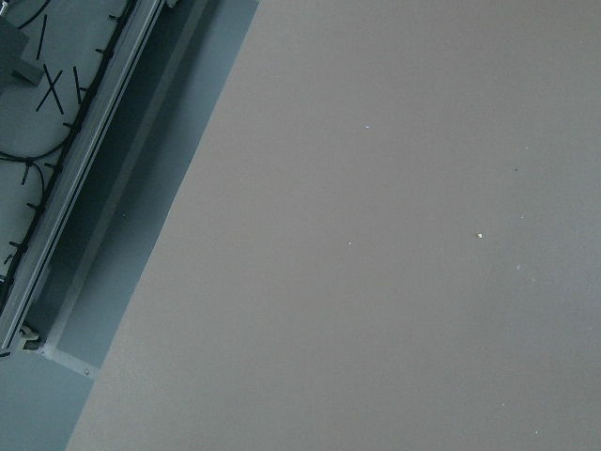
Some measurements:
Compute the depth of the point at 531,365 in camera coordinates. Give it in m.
0.332 metres

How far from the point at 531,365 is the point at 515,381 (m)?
0.017 metres

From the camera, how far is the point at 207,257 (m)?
0.364 metres

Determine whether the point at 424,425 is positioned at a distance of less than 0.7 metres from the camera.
yes

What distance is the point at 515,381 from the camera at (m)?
0.332 metres

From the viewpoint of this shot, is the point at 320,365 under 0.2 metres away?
no

